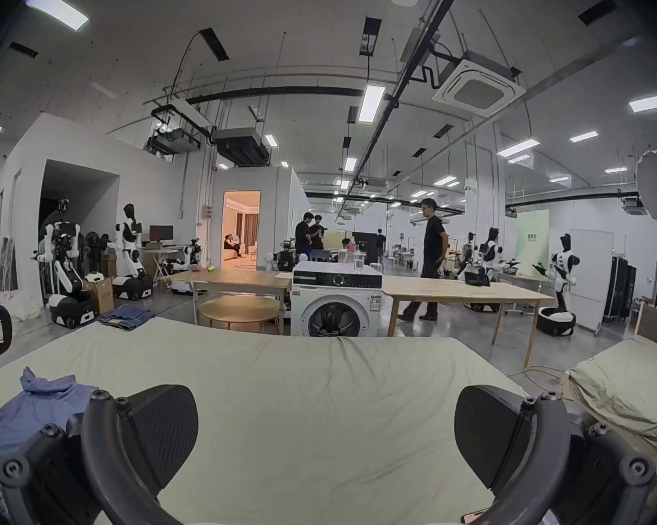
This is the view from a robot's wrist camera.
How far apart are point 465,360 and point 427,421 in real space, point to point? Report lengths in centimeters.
47.5 centimeters.
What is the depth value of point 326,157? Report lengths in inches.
311.7 inches.
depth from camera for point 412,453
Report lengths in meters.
0.385 meters.
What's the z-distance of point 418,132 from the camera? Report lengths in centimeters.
692.5 centimeters.
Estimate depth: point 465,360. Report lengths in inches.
33.0 inches.
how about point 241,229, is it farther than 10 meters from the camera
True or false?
False.
